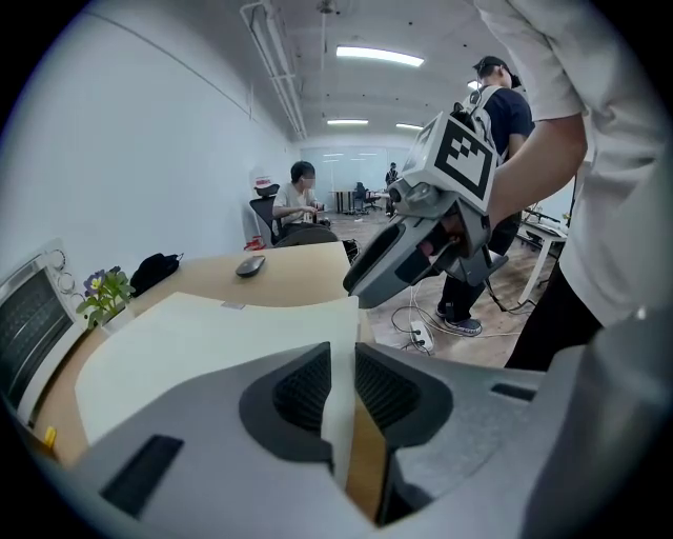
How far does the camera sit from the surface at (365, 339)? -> Roughly 190 mm from the viewpoint.
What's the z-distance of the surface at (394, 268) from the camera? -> Its depth is about 124 mm.
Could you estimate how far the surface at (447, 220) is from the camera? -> Looks like 116 mm.
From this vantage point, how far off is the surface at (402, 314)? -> It's roughly 1165 mm from the lens.
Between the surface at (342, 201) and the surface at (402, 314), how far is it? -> approx 4374 mm
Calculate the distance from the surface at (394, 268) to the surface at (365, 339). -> Approximately 113 mm.
